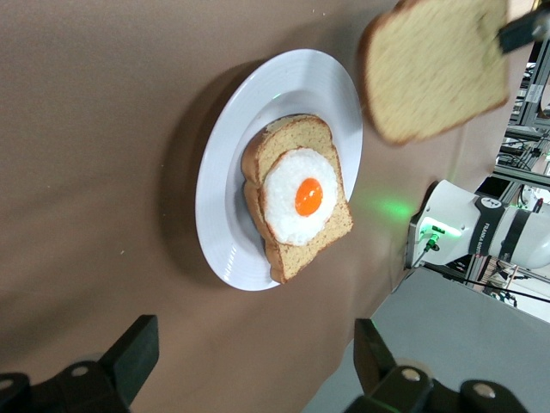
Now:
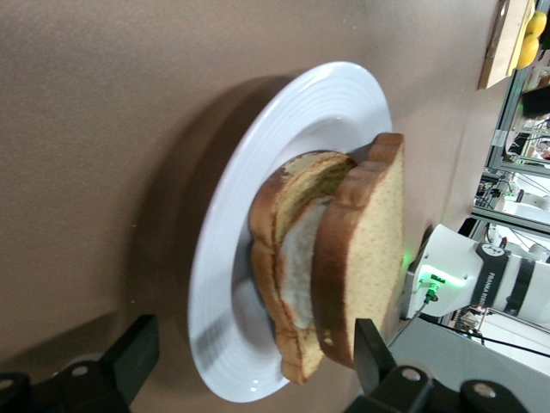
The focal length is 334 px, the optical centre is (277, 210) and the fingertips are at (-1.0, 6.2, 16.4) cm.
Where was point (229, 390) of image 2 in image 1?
[231, 278]
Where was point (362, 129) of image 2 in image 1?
[328, 100]
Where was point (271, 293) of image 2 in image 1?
[258, 216]
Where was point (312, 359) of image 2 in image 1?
[292, 267]
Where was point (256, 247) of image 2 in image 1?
[247, 184]
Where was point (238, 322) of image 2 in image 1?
[233, 233]
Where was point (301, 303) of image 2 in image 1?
[281, 224]
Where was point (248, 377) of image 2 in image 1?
[245, 273]
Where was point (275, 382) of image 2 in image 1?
[266, 282]
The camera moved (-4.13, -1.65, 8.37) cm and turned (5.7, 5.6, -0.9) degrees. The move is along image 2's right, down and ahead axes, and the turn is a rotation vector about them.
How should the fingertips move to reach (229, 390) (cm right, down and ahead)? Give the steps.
In image 1: (231, 278)
Lens distortion: small
Without the rotation = (231, 278) rotated by (-5.7, -5.6, 0.9) degrees = (194, 314)
Shift in y = 314 - 390 = -76 px
Pixels from centre = 314 - 210 = 104 px
Depth = (focal length * move down - pixels from centre * move ahead) / shift = (334 * (-1.65) - 104 * 8.37) / (-76) = (-551.1 - 870.48) / (-76) = -1421.58 / (-76) = 18.7 cm
Right of the camera ≈ -2.8 cm
Down from the camera ≈ 10.2 cm
Offset = (right, down, depth) - fingertips = (-2.8, 10.2, 18.7) - (-1.0, 6.2, 16.4) = (-1.8, 4.0, 2.3) cm
Between the fingers? no
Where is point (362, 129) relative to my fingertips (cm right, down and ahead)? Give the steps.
In image 1: (328, 100)
Lens distortion: small
Without the rotation = (328, 100) rotated by (-5.7, -5.6, 0.9) degrees = (295, 137)
Shift in x = 295 - 362 = -67 px
Pixels from centre = 295 - 277 = 18 px
Depth = (focal length * move right - pixels from centre * move ahead) / shift = (334 * (-4.13) - 18 * 8.37) / (-67) = (-1379.42 - 150.66) / (-67) = -1530.08 / (-67) = 22.8 cm
Right of the camera = (x - centre x) * depth / focal length = (362 - 277) * 22.8 / 334 = 5.8 cm
Down from the camera = (y - centre y) * depth / focal length = (129 - 210) * 22.8 / 334 = -5.5 cm
Offset = (right, down, depth) - fingertips = (5.8, -5.5, 22.8) - (-1.0, 6.2, 16.4) = (6.8, -11.7, 6.4) cm
Between the fingers? no
